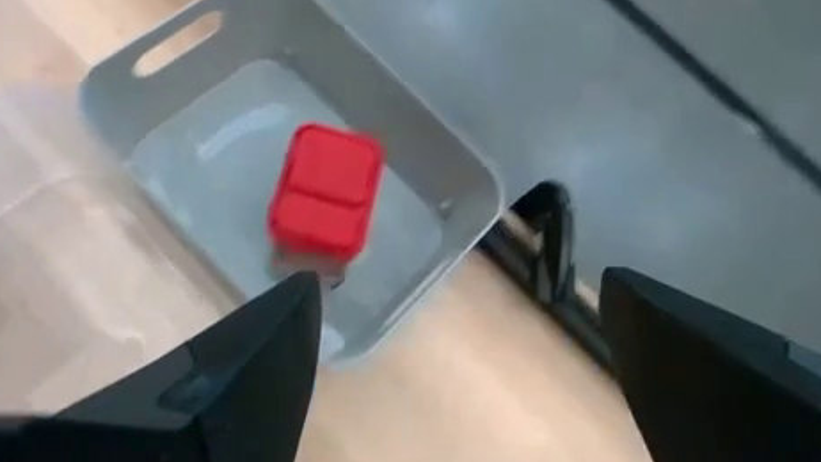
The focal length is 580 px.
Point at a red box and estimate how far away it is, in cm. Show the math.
Pixel: (320, 210)
Edges: (279, 182), (372, 204)
Size in pixels = sqrt((372 - 279)^2 + (204 - 182)^2) = 96 px
Actual size ≈ 4.7 cm
Distance = focal length * actual size / size in pixels = 580 * 4.7 / 96 = 28.4 cm
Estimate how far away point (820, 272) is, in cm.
151.4
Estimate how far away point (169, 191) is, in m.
0.346
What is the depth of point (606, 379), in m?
0.367
